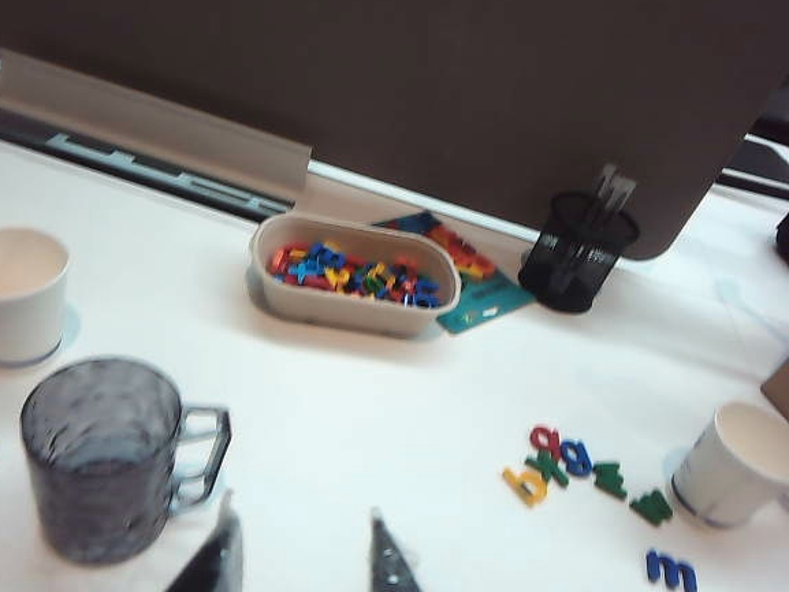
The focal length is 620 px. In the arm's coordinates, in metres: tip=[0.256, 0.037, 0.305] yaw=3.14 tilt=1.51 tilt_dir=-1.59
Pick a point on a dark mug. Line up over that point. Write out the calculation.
Dark mug: pixel (100, 457)
Spot straight below the gripper: below the picture
Offset right in the picture ~ -0.101 m
Offset up in the picture ~ 0.198 m
Picture right, in the arm's axes = (cos(yaw), sin(yaw)) = (cos(3.14), sin(3.14)) = (-1.000, 0.002)
Picture up, in the arm's axes = (-sin(yaw), cos(yaw)) = (-0.002, -1.000)
Move = offset right * picture right + offset up * picture up = -0.101 * (-1.000, 0.002) + 0.198 * (-0.002, -1.000) = (0.101, -0.198) m
Target = tip + move = (0.256, 0.037) + (0.101, -0.198) = (0.357, -0.161) m
Length of the move = sqrt(0.101**2 + (-0.198)**2) = 0.222 m
Lined up before moving (within 0.02 m)? 0.222 >= 0.02, so no
